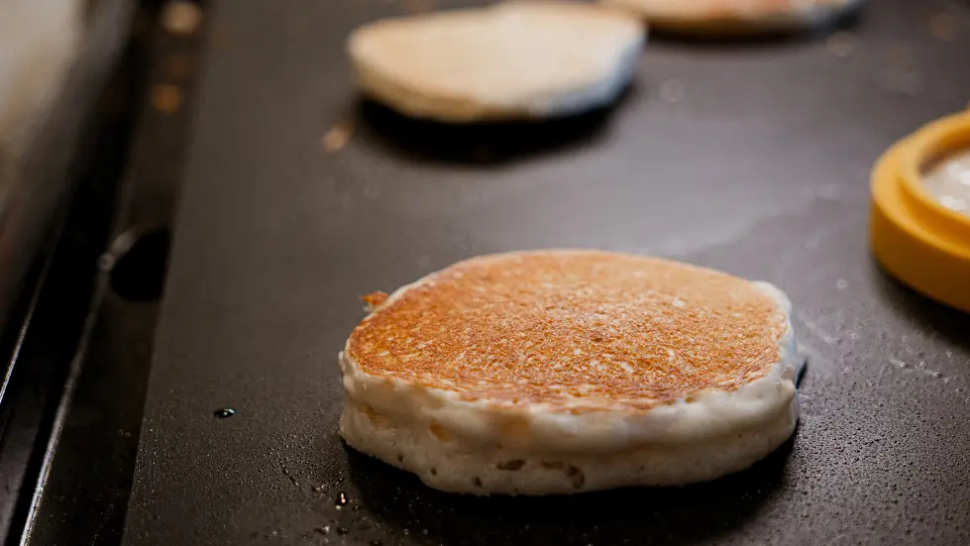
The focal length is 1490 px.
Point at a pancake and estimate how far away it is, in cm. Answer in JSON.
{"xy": [571, 375], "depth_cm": 32.4}
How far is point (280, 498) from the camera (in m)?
0.323
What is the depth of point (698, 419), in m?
0.314
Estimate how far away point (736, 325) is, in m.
0.346
